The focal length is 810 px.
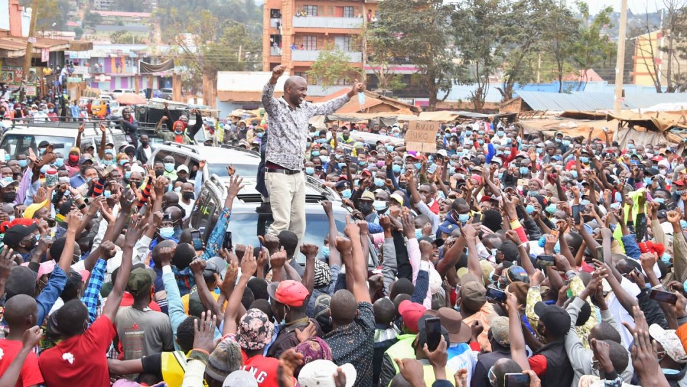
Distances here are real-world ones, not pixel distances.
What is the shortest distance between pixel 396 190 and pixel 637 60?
2740 inches

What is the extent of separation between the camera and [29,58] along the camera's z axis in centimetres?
2717

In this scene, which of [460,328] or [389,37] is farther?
[389,37]

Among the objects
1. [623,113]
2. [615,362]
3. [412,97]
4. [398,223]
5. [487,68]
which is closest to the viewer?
[615,362]

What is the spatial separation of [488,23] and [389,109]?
1324cm

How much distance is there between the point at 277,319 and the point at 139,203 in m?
3.54

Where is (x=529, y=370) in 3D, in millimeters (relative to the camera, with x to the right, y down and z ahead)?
(1014, 963, 4398)

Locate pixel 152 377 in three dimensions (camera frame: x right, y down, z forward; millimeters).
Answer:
(-1094, 1055, 4633)

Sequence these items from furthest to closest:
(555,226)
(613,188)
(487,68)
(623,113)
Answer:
(487,68), (623,113), (613,188), (555,226)

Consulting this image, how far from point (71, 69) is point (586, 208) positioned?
3992 cm

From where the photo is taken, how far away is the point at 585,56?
49.9 metres

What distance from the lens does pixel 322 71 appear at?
51.1m

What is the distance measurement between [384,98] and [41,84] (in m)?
15.5

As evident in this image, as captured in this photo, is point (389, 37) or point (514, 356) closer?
point (514, 356)

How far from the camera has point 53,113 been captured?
94.2 ft

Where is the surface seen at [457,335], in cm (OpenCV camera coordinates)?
(68, 85, 484)

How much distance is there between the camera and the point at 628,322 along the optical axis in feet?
18.9

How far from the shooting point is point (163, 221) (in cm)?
782

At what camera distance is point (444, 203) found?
34.4 feet

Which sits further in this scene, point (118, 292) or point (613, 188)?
point (613, 188)

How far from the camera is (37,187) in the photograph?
1057cm

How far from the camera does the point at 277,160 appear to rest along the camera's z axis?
25.1 ft

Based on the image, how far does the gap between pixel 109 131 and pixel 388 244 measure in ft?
35.6
